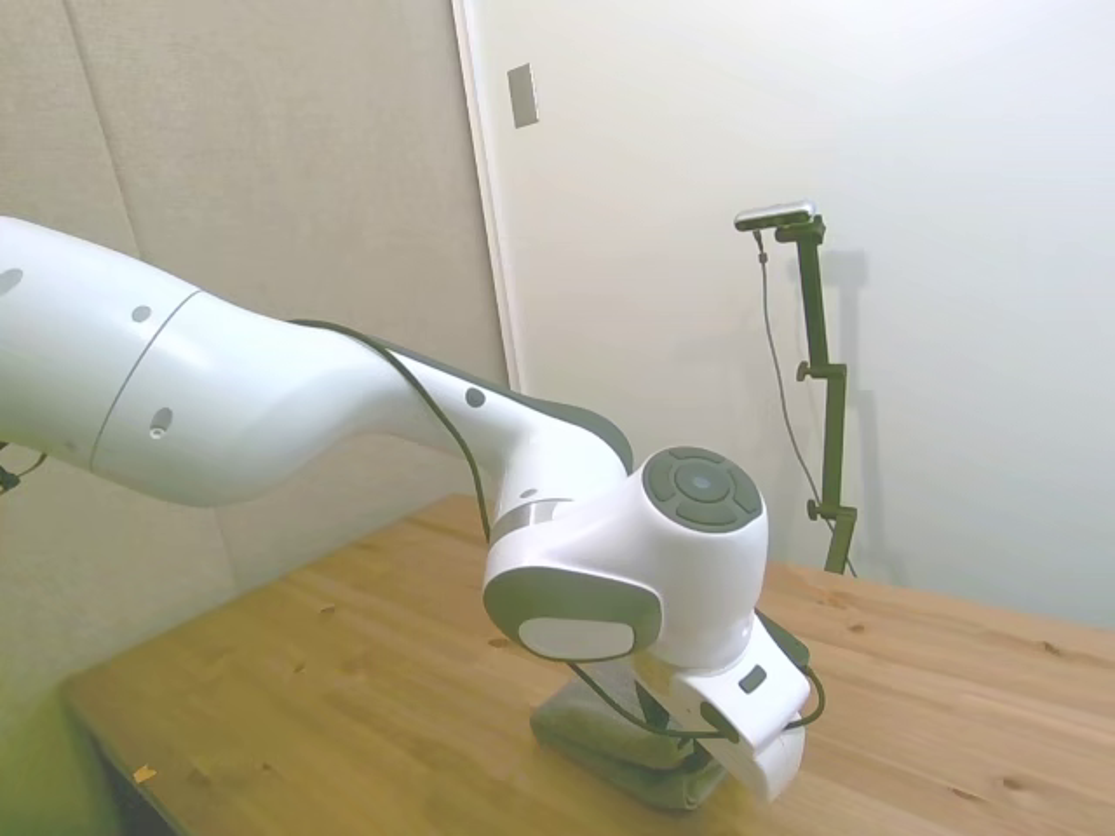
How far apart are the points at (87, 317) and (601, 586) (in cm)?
29.1
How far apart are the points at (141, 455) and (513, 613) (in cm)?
21.4
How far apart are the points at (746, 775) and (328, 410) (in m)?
0.391
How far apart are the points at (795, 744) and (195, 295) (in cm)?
46.4
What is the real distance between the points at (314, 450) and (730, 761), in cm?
37.5
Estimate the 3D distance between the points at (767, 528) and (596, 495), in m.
0.102
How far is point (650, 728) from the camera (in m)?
0.623
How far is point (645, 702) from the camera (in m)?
0.603
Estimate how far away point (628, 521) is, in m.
0.391
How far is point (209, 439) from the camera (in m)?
0.326
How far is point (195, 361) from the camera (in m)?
0.324
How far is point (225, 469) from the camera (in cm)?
33.5
